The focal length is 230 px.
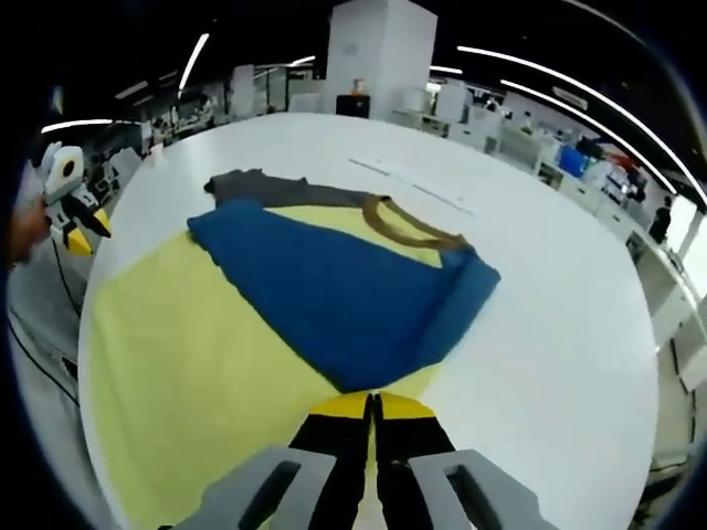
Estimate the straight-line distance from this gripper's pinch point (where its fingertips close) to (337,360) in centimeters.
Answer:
3.4

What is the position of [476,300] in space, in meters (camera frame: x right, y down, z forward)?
(0.097, 0.016, 0.187)

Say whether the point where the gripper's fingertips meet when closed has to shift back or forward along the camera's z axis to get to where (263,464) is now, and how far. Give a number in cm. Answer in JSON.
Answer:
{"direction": "back", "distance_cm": 8.0}

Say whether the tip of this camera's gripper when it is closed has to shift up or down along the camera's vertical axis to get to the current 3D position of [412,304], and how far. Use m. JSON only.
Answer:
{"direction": "up", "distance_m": 0.038}

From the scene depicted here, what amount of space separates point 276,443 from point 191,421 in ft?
0.20

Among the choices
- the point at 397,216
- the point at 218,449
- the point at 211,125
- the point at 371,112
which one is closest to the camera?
the point at 218,449

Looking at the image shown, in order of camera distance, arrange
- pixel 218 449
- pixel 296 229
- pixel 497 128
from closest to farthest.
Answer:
pixel 218 449 → pixel 296 229 → pixel 497 128

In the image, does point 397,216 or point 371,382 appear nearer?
point 371,382

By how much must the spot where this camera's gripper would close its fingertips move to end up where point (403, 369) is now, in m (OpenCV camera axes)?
(0.014, 0.001, 0.015)

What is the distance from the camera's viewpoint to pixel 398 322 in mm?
169

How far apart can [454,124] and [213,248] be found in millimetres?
2342

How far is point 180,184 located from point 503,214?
25.60 inches

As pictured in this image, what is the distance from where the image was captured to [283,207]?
28.5 cm

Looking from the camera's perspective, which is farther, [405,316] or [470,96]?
[470,96]

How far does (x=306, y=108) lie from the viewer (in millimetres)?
1503

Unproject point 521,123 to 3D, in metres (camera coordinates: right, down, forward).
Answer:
(3.668, -3.721, 3.589)

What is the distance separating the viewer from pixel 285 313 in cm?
16.8

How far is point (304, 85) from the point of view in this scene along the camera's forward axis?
343.8 centimetres

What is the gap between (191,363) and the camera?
0.13m

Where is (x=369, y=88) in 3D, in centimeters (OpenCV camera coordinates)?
(5.2, -222.3, 201.3)

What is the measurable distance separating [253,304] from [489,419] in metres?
0.19

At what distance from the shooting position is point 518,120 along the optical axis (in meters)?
3.60

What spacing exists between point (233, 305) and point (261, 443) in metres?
0.11

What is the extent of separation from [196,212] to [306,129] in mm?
641

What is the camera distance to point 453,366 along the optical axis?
0.491 feet

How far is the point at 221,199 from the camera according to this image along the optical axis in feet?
0.97
